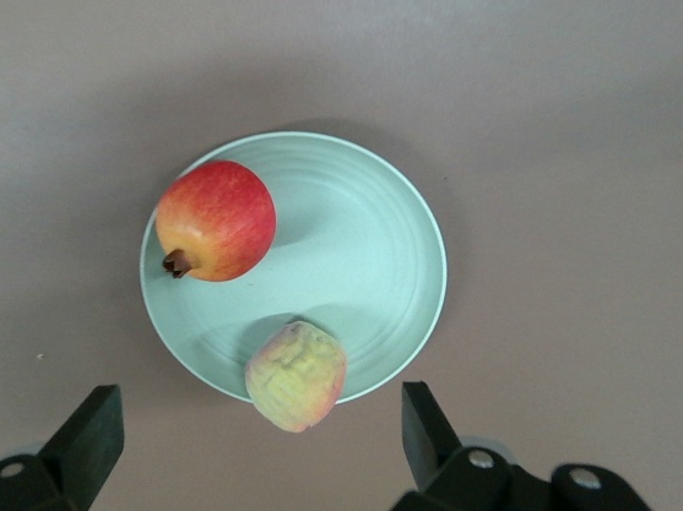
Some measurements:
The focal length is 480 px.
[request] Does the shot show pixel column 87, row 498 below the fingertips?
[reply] Yes.
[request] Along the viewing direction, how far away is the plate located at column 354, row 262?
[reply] Around 370 millimeters.
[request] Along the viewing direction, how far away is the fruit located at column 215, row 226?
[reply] Around 286 millimeters.
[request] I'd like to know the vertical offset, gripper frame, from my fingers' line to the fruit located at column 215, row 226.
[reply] Up 41 millimeters.
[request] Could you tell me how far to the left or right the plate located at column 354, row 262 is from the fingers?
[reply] Right 60 millimeters.
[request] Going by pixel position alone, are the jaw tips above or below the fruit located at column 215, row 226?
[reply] Below.
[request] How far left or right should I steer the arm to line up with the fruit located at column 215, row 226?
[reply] Left 35 millimeters.
